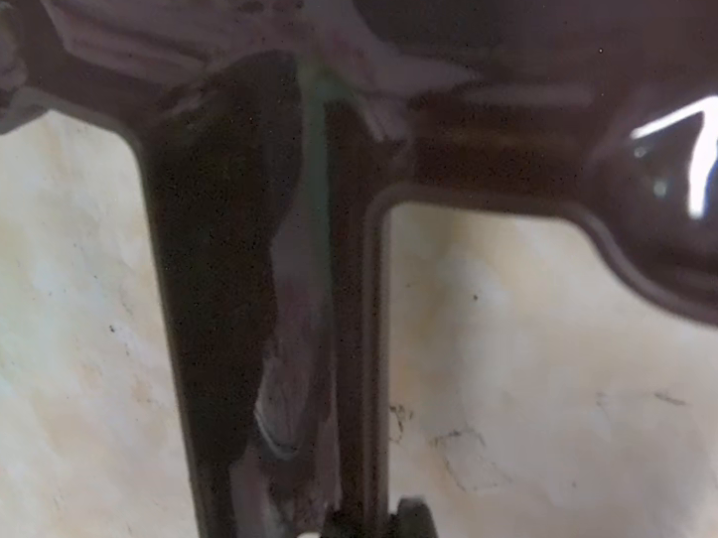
1. What distance is the spot at pixel <498, 384> from the camera at, in inches?
4.3 inches
2. Estimate the distance that separates the spot at pixel <98, 409> and the spot at pixel <414, 453>. (Unit: inches)
3.9 inches
3. Need depth of the spot at pixel <228, 509> from the camera. (Unit: inches)
4.0 inches
